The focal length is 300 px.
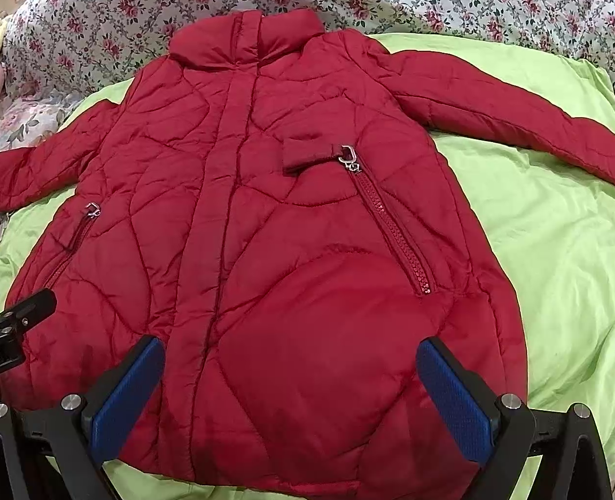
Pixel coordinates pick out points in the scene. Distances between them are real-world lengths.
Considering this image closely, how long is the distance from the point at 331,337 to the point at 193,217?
177 millimetres

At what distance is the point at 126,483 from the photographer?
0.145 metres

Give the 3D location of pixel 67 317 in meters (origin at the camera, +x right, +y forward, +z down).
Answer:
(-0.213, 0.202, 0.061)

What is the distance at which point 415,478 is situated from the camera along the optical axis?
10.4cm

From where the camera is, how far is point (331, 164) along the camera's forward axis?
0.252 metres

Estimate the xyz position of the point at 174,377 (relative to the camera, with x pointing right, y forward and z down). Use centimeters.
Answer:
(-9.4, 18.6, 9.2)

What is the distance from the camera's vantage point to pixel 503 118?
25.4 centimetres

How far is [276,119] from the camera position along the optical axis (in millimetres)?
317

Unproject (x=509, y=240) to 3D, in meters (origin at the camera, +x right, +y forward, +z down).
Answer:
(0.164, 0.203, -0.008)

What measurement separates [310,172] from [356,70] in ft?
0.595

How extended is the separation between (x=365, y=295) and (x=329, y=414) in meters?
0.064

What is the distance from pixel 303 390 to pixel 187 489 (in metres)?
0.121

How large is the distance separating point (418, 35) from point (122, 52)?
1.933 ft

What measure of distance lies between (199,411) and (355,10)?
0.610m

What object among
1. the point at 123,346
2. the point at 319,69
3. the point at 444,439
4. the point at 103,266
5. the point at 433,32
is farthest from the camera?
the point at 433,32

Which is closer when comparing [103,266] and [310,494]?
[310,494]

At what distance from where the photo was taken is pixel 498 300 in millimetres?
149

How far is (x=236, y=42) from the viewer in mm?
392

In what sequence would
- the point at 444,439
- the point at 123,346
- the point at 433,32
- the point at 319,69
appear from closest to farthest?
1. the point at 444,439
2. the point at 123,346
3. the point at 319,69
4. the point at 433,32

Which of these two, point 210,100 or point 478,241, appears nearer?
point 478,241

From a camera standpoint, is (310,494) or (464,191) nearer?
(310,494)

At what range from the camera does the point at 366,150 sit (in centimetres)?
25.2

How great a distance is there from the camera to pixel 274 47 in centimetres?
39.1
